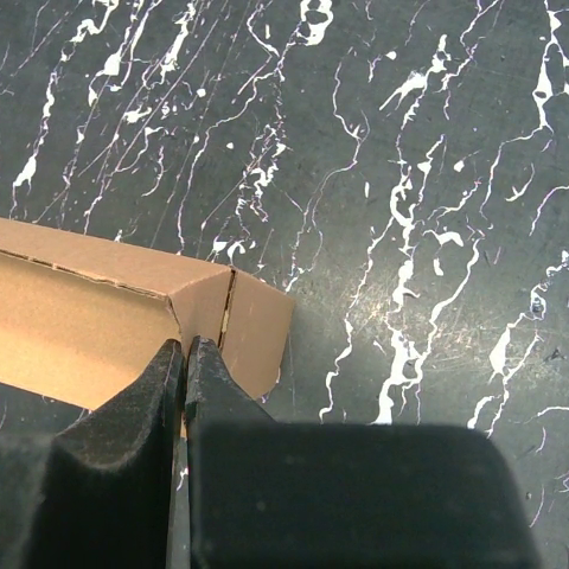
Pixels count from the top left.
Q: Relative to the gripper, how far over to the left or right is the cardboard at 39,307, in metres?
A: 0.057 metres to the left
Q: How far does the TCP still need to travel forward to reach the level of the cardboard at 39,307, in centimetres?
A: 3.7 centimetres
